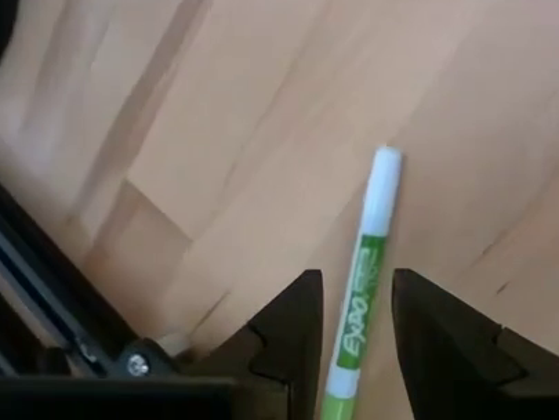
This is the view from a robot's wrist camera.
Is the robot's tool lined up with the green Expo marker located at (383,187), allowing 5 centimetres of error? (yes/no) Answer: Yes.
